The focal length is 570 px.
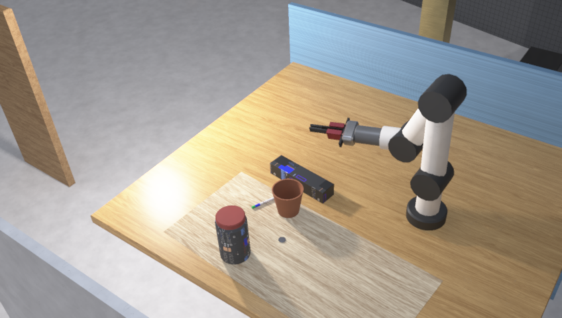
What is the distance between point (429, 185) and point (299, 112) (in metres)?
0.626

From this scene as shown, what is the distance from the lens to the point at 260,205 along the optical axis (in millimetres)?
1530

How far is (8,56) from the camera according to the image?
7.234 ft

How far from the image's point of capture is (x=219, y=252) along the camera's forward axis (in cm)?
138.4

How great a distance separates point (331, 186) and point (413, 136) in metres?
0.272

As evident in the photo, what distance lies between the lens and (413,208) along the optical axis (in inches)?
57.21

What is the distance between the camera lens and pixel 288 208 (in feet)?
4.791

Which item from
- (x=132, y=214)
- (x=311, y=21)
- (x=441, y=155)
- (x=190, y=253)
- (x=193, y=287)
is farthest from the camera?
(x=193, y=287)

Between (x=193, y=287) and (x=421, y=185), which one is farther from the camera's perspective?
(x=193, y=287)

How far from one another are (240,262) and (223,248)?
0.059 metres

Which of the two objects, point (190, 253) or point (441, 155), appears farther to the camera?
point (190, 253)

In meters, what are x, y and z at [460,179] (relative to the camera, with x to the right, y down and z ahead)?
(0.500, 0.058, 1.580)

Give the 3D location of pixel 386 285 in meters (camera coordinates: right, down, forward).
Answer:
(0.243, 0.292, 1.314)

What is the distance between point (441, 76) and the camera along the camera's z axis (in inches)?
49.38

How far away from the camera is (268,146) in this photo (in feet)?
5.687

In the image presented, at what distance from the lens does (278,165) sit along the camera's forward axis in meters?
1.598

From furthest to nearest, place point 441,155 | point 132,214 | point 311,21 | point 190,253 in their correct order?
point 311,21
point 132,214
point 190,253
point 441,155

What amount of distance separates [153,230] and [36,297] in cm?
37.8

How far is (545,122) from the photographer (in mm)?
1653

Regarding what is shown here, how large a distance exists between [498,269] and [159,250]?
2.694ft

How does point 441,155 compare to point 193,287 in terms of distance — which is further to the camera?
point 193,287

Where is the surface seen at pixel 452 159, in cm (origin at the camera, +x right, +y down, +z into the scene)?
(49.6, 0.3, 164.7)

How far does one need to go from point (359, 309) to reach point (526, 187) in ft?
2.046
